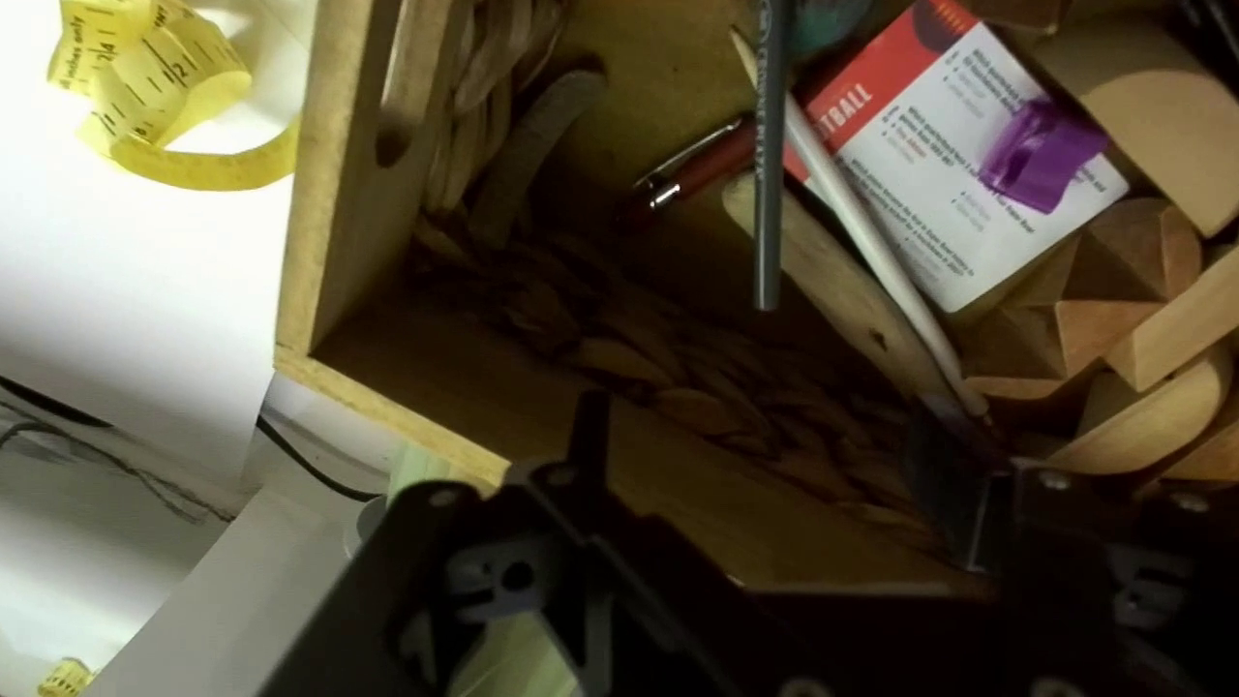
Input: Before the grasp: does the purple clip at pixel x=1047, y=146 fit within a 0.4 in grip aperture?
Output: No.
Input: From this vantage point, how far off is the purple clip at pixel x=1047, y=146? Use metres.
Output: The depth is 0.195 m.
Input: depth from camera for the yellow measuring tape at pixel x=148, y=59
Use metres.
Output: Roughly 0.216 m from the viewpoint.
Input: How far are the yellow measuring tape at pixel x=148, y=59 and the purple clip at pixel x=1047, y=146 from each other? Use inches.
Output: approx 10.4 in
